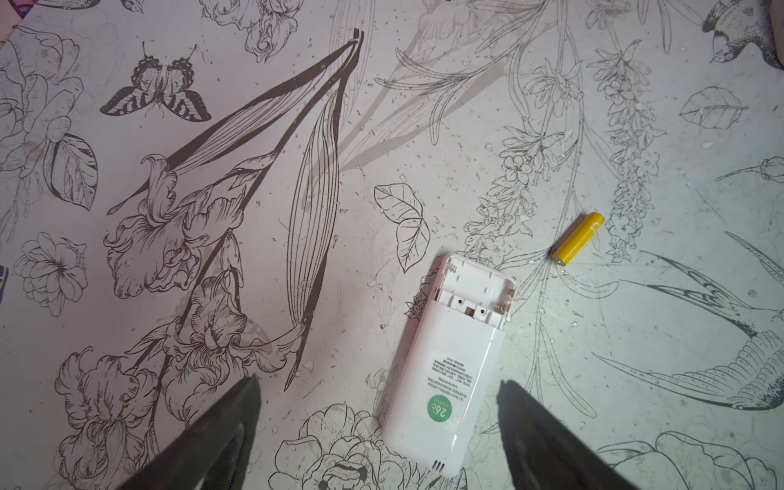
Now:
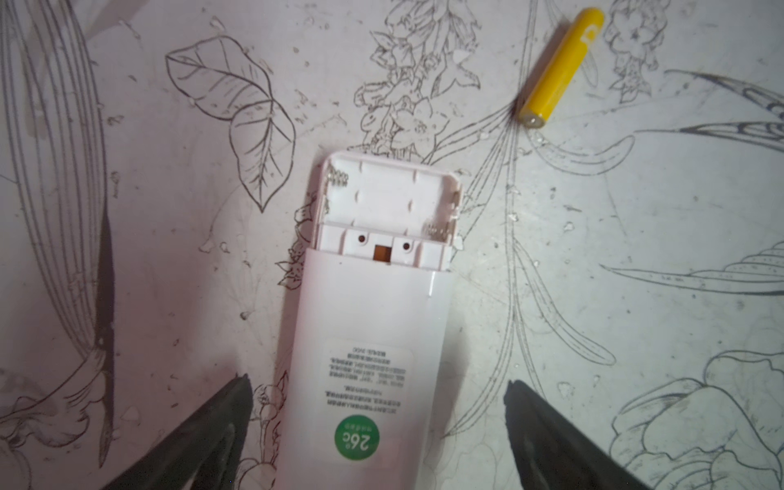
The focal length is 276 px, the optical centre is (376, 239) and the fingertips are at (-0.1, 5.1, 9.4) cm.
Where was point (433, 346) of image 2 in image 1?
[488, 369]
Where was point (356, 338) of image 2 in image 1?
[449, 352]
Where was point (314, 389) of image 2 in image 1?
[422, 374]
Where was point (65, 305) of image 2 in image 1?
[293, 295]
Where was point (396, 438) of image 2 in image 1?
[460, 415]
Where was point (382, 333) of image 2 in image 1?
[463, 353]
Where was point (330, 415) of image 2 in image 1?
[427, 391]
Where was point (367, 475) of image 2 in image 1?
[441, 433]
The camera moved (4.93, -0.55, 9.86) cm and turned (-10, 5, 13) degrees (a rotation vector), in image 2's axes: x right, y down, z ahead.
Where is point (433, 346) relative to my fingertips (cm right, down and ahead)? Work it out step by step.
Match in image 1: (488, 369)
Lens distortion: small, but non-square pixels can throw off triangulation
Depth by eye ≈ 9.8 cm
Right of the camera ≈ 2.0 cm
Down from the camera ≈ 3.6 cm
From the fingertips = (right, down, depth) - fingertips = (2.0, 3.6, 9.8) - (-0.1, 5.1, 9.4) = (2.1, -1.5, 0.4) cm
Is that point where the fingertips would close? maybe
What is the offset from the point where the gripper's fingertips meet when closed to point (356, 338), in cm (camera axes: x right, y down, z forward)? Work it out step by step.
Match in image 1: (449, 352)
Lens distortion: small
With the camera's turn undone = (449, 352) rotated by (10, -5, -13) degrees = (438, 283)
Disparity in x = 438 - 356 = 82 px
Pixels from centre = 438 - 376 = 62 px
Depth = (focal length · move right - pixels from centre · move ahead) / disparity = (276 · 4.93 - 62 · 9.86) / 82 = (1360.68 - 611.32) / 82 = 749.36 / 82 = 9.1 cm
Right of the camera ≈ -0.7 cm
Down from the camera ≈ 3.1 cm
From the fingertips = (right, down, depth) - fingertips = (-0.7, 3.1, 9.1) - (-0.1, 5.1, 9.4) = (-0.6, -2.0, -0.3) cm
Is that point where the fingertips would close? no
